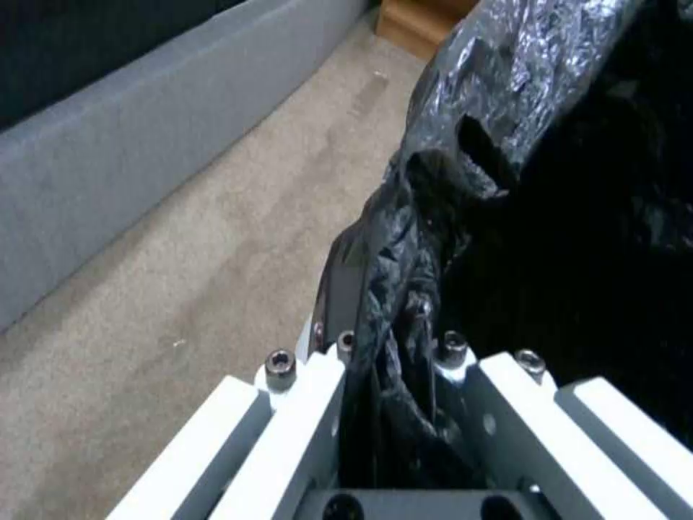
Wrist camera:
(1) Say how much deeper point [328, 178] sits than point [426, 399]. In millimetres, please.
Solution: about 630 mm
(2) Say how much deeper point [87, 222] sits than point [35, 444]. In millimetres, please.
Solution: about 85 mm
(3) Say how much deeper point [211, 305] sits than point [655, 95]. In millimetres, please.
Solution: about 356 mm
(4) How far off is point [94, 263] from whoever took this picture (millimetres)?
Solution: about 502 mm
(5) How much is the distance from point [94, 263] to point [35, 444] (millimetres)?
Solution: about 192 mm
